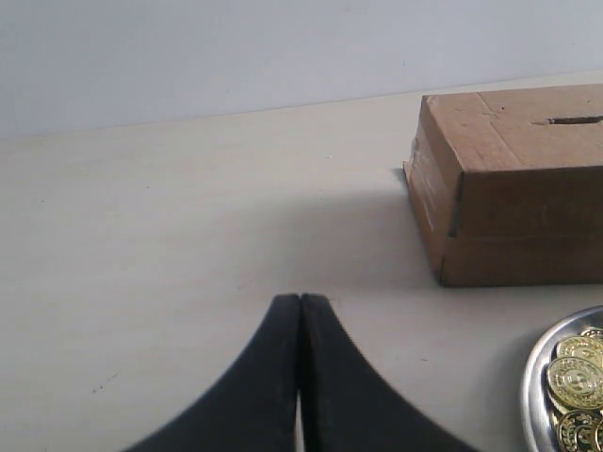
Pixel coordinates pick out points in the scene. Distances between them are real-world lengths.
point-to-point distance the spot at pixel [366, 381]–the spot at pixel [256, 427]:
2.2 cm
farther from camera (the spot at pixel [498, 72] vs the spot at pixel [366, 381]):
The spot at pixel [498, 72]
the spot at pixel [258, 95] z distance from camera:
66.9 cm
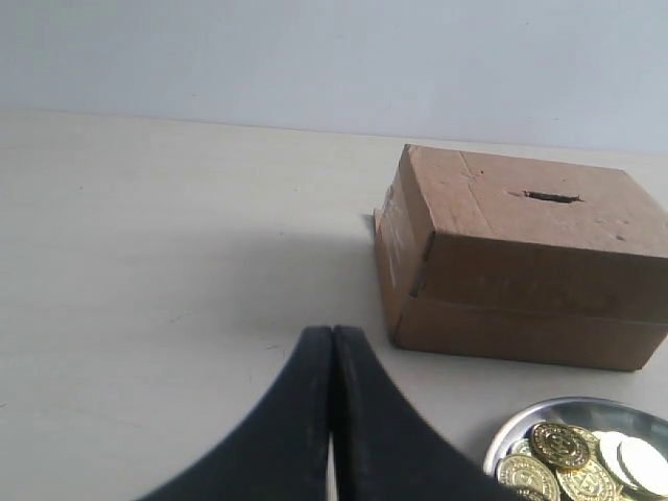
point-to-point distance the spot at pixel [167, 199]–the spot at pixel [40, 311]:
17.2 cm
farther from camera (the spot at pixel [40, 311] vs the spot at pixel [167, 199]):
The spot at pixel [167, 199]
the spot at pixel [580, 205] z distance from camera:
37.4 cm
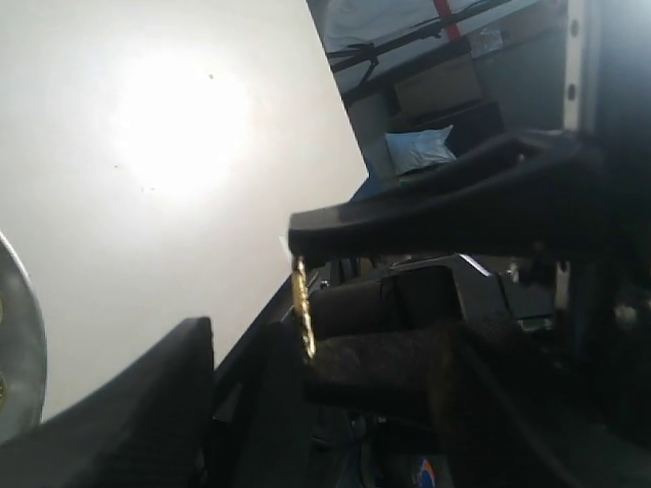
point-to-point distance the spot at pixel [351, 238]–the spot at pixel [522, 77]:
350.3 cm
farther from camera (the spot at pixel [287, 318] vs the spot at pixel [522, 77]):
The spot at pixel [522, 77]
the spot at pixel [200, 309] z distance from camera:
41.7 cm
